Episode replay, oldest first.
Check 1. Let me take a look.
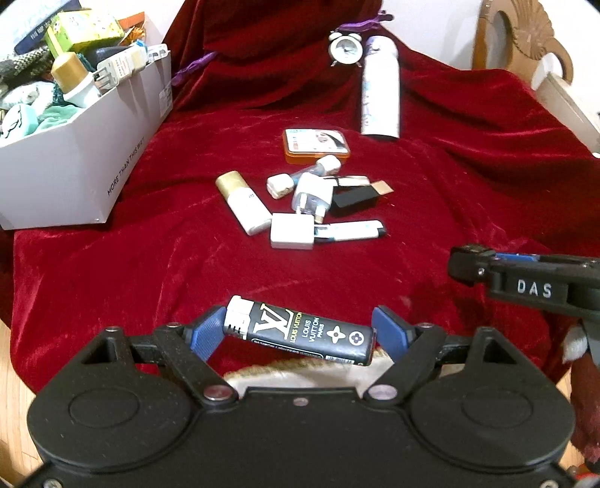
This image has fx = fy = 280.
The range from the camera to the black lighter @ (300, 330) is 12.9 cm.
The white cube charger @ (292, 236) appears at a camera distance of 26.1 cm.
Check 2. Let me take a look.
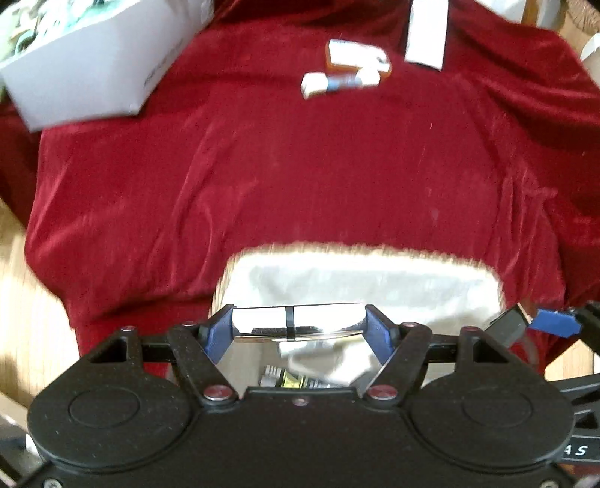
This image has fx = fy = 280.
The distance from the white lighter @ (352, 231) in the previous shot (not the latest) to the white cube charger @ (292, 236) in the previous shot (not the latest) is 6.7 cm.
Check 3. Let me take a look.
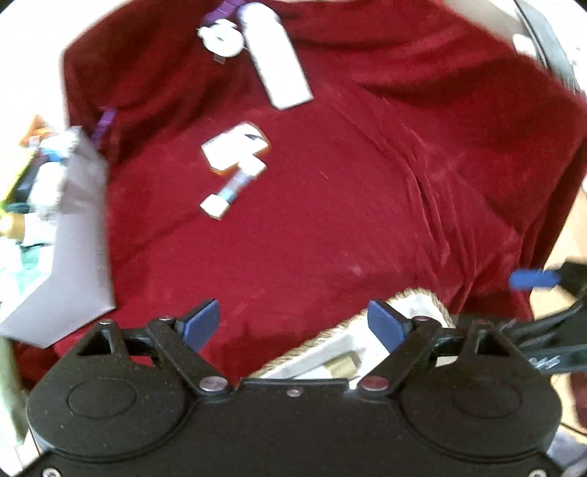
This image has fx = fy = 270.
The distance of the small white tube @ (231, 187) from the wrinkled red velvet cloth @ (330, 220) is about 13.6 cm.
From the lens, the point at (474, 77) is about 24.2 cm away.
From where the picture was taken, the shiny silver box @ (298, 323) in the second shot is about 12.9 cm away.
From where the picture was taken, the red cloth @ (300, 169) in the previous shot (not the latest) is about 23.7 cm away.
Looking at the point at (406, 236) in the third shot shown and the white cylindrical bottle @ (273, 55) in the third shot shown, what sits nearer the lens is the point at (406, 236) in the third shot shown.
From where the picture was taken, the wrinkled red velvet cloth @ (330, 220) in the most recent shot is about 31.1 cm away.
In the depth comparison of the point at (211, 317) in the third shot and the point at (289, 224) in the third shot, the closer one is the point at (211, 317) in the third shot.
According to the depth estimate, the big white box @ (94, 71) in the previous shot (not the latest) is 17.2 cm from the camera.
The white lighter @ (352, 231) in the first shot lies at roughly 28.6 cm from the camera.
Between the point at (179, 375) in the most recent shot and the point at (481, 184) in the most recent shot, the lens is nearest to the point at (179, 375) in the most recent shot.
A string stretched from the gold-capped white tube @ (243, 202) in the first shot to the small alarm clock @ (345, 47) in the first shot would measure 31.5 cm.
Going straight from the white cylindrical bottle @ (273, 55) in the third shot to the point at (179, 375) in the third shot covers 41.5 cm.
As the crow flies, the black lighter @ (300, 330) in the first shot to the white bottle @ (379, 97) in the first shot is 40.8 cm.
